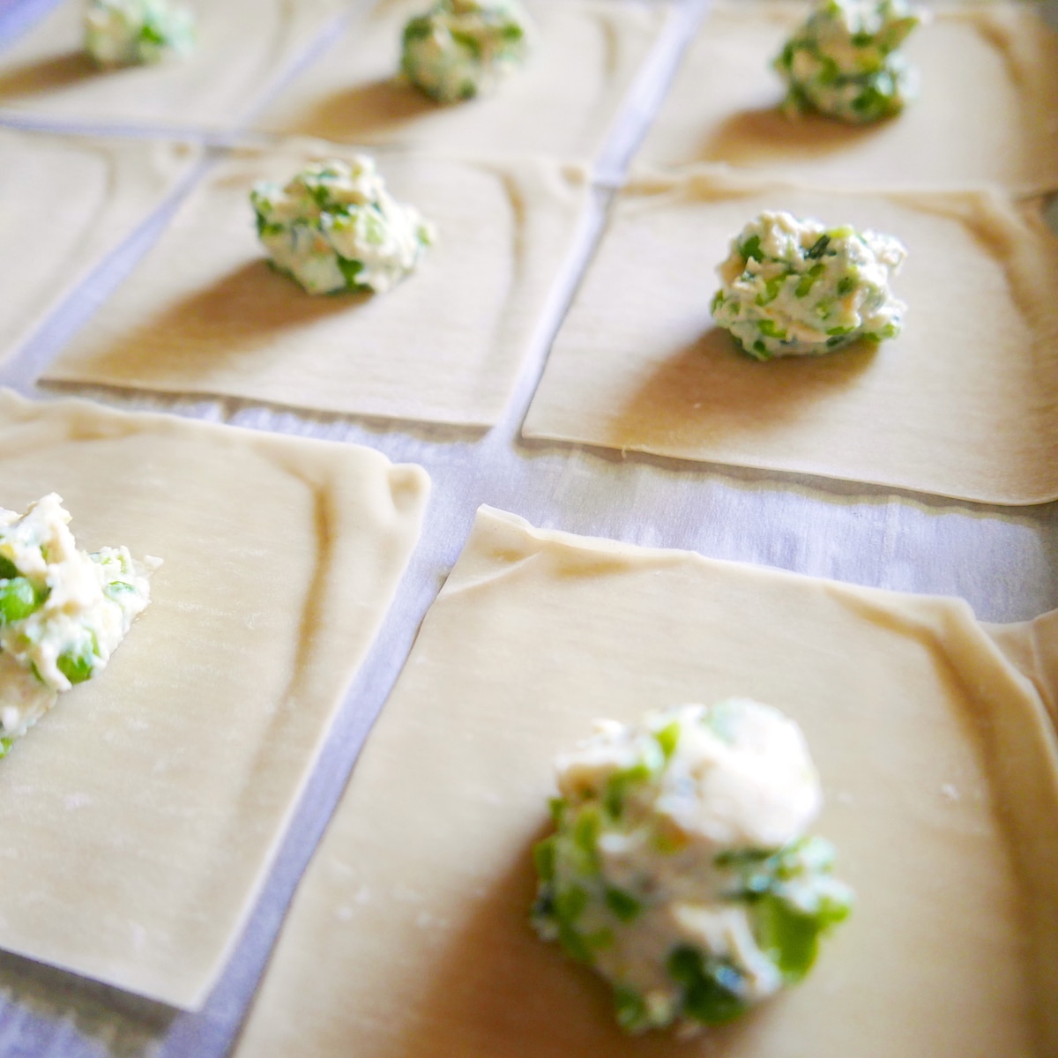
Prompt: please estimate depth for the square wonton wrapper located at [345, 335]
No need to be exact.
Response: roughly 23cm

